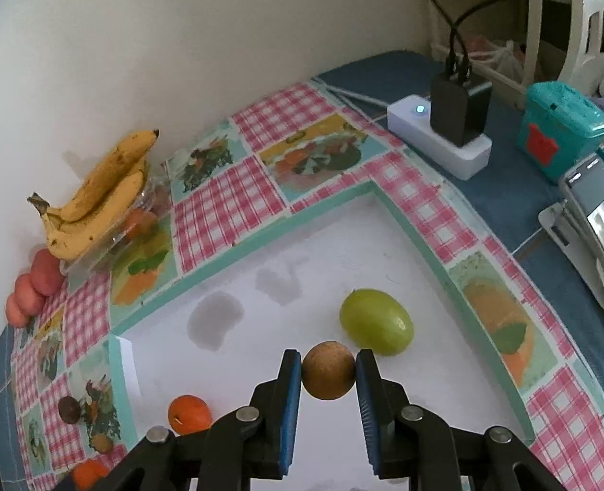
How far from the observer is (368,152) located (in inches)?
11.21

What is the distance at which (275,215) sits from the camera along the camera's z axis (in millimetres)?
279

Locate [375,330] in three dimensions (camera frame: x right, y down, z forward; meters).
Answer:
(0.045, 0.052, 0.170)

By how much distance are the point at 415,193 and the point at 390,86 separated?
0.21m

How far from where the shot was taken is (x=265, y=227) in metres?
0.28

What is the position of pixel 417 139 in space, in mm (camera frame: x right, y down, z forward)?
(115, -113, 274)

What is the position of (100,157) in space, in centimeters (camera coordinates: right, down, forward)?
(-32.3, -15.0, 37.6)

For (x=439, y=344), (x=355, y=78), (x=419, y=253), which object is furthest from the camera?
(x=355, y=78)

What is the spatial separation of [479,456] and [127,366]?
0.989 ft

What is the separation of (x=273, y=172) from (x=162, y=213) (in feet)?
0.51

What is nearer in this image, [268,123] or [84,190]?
[84,190]

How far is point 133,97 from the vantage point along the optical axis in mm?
342

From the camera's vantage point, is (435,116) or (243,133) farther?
(243,133)

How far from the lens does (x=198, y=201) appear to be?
0.34 m

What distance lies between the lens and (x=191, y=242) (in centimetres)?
30.1

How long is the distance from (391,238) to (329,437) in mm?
161

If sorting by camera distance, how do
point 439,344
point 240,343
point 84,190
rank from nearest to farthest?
point 439,344, point 240,343, point 84,190

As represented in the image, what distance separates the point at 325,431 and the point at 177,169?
0.39 meters

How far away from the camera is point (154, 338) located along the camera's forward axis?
0.26 meters

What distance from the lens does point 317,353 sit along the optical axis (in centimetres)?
11.3

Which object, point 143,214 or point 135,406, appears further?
point 143,214

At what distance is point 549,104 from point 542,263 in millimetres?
150

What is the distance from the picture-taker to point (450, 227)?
227mm
